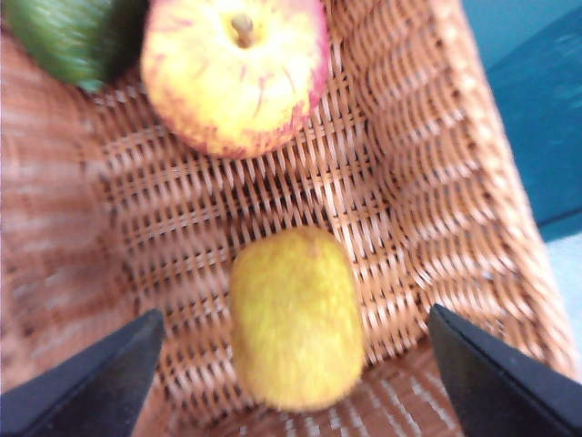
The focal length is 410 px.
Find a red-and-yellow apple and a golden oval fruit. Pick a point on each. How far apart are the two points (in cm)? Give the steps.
Red-and-yellow apple: pixel (234, 72), depth ≈ 13.7 cm
Golden oval fruit: pixel (292, 309), depth ≈ 15.0 cm
Gap in the image plane ≈ 8.4 cm
Depth gap = 15.0 − 13.7 = 1.3 cm
Total distance = √(gap in the image plane² + depth gap²) = √(8.4² + 1.3²) = 8.5 cm
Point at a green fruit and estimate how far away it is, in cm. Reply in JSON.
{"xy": [69, 37], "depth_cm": 15.7}
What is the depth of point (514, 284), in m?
0.161
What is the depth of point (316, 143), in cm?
20.8
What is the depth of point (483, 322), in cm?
17.7
